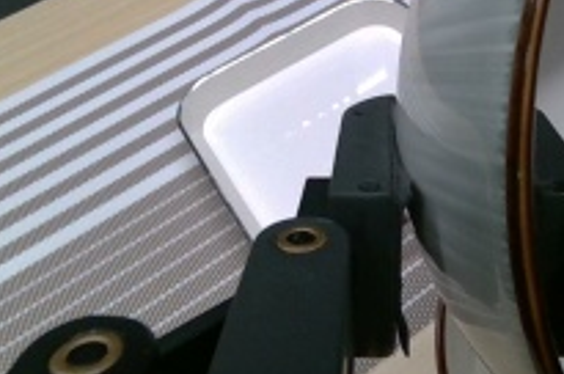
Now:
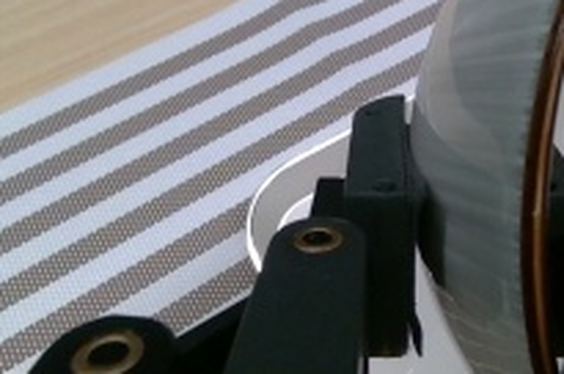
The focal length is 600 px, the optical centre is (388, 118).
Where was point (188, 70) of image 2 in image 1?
[158, 43]
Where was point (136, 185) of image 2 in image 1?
[117, 111]
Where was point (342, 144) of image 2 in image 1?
[248, 64]
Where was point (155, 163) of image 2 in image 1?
[131, 98]
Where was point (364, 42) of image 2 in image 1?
[280, 11]
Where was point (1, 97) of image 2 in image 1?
[36, 74]
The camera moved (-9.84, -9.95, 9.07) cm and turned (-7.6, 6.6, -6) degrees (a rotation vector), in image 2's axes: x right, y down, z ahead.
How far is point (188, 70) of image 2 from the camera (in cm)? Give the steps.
In image 1: (158, 43)
Lens distortion: small
With the camera's turn undone = (158, 43) rotated by (7.6, -6.6, 6) degrees = (81, -76)
Disparity in y = -76 − 70 = -146 px
Pixels from centre = -76 − 118 = -194 px
Depth = (focal length × move down − pixels from centre × move ahead) ÷ disparity = (600 × (-9.95) − (-194) × 9.07) ÷ (-146) = (-5970 − (-1759.58)) ÷ (-146) = -4210.42 ÷ (-146) = 28.8 cm
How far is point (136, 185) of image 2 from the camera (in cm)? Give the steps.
In image 1: (117, 111)
Lens distortion: small
With the camera's turn undone = (117, 111) rotated by (7.6, -6.6, 6) degrees = (31, -7)
Disparity in y = -7 − 185 = -192 px
Pixels from centre = -7 − 118 = -125 px
Depth = (focal length × move down − pixels from centre × move ahead) ÷ disparity = (600 × (-9.95) − (-125) × 9.07) ÷ (-192) = (-5970 − (-1133.75)) ÷ (-192) = -4836.25 ÷ (-192) = 25.2 cm
